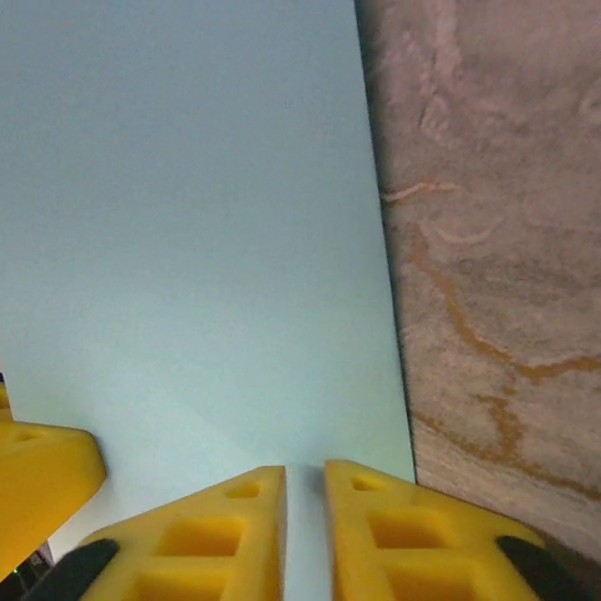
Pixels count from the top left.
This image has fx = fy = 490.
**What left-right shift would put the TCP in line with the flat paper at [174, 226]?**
2.5 cm left

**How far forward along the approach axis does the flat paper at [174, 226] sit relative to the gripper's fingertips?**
2.1 cm

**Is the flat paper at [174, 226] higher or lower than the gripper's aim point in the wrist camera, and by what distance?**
4.5 cm up

